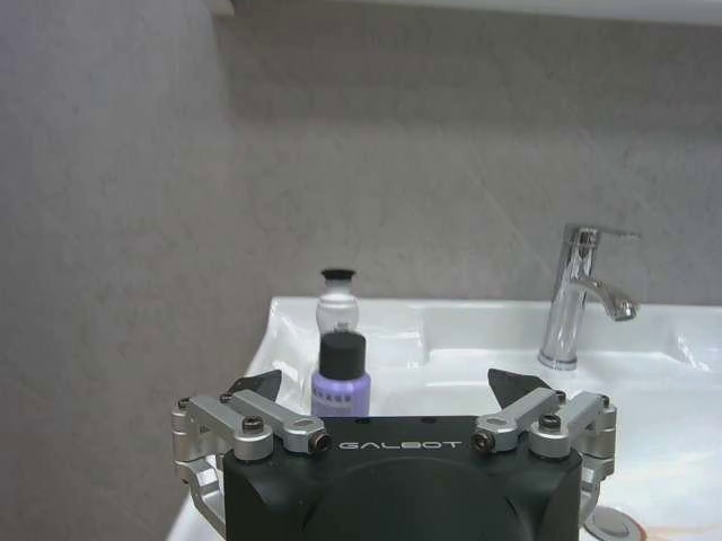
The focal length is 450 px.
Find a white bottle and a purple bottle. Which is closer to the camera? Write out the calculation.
White bottle: pixel (336, 309), depth ≈ 42.5 cm
Purple bottle: pixel (340, 382), depth ≈ 32.0 cm
Comparison: 32.0 < 42.5
Closer to the camera: purple bottle
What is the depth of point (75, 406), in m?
0.65
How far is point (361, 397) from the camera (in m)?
0.33
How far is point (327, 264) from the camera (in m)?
0.62
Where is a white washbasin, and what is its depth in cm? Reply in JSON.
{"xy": [432, 349], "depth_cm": 61.7}
